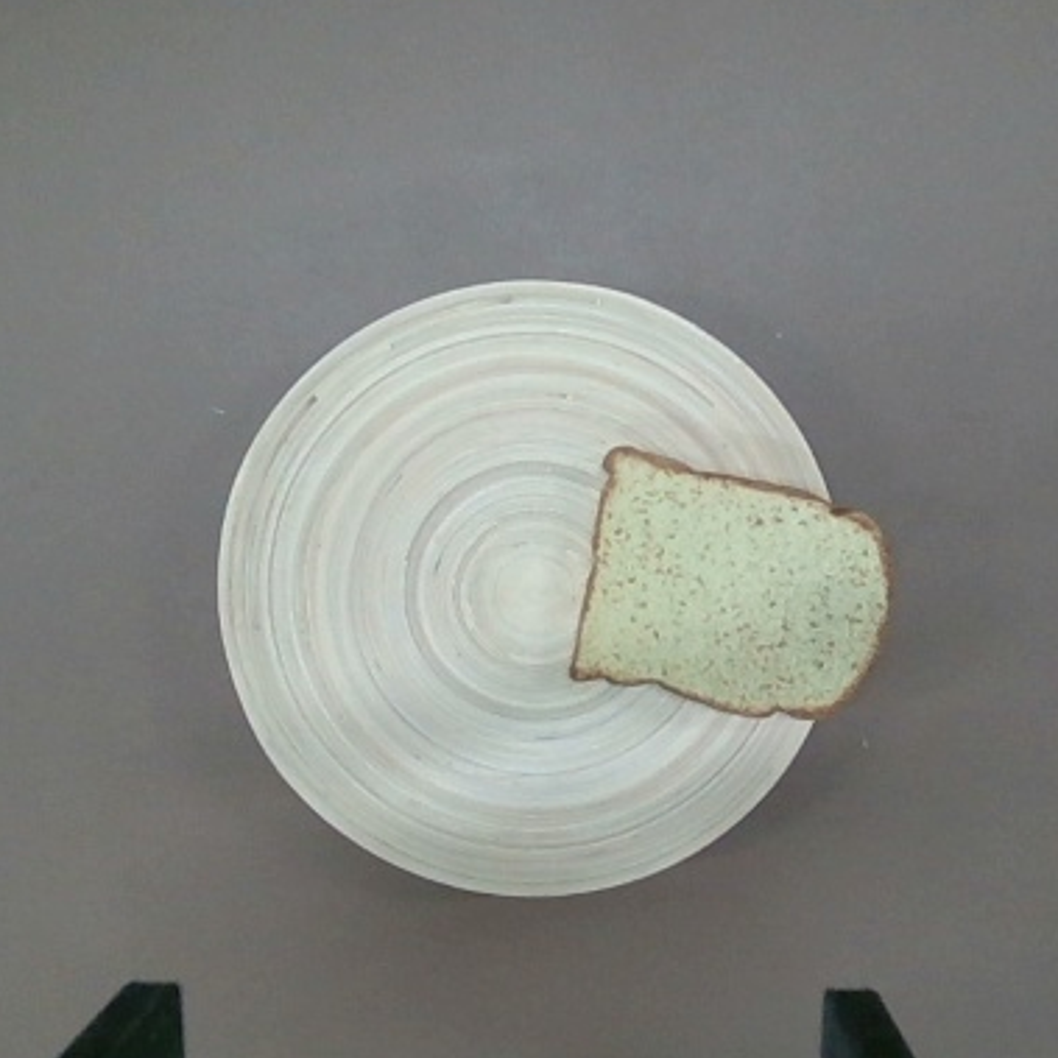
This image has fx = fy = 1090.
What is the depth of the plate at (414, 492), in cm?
54.1
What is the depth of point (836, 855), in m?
0.58
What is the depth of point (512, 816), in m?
0.56
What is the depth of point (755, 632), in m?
0.52
